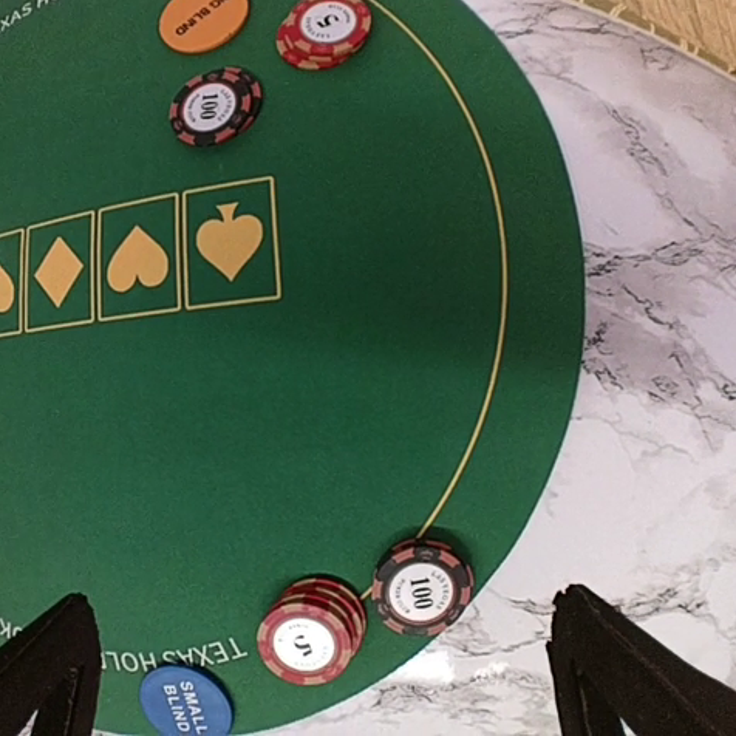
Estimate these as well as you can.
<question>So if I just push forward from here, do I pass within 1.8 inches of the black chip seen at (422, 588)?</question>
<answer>no</answer>
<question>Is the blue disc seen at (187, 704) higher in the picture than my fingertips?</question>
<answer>no</answer>
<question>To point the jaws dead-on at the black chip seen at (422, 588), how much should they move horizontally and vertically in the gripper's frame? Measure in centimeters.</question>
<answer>right by 4.0, then down by 8.1</answer>
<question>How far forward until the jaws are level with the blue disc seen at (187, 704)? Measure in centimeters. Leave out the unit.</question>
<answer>6.0</answer>
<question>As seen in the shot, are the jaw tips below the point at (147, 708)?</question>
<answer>no</answer>
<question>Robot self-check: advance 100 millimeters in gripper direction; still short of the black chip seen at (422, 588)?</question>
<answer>no</answer>
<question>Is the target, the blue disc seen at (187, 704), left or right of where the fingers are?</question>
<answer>left</answer>
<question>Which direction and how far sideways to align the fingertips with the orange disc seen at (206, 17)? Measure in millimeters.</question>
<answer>left by 59</answer>
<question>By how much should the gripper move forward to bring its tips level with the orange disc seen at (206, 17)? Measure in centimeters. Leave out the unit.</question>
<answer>22.6</answer>
